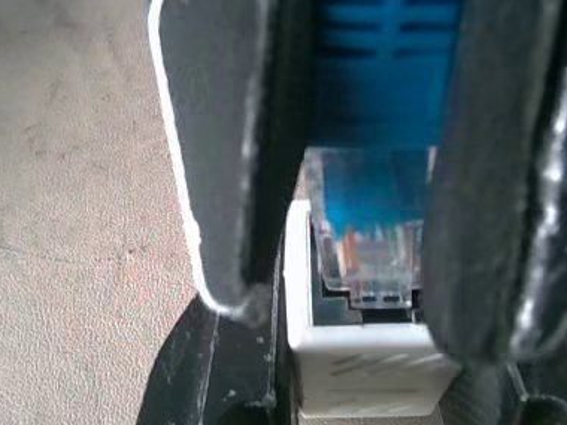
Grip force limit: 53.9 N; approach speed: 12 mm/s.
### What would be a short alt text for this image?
Gripper holding a blue cable at a white socket

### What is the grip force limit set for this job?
53.9 N

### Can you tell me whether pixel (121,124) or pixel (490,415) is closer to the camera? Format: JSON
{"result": "pixel (490,415)"}

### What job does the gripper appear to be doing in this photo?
Plugging in or unplugging a cable

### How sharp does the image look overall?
Somewhat blurry and soft

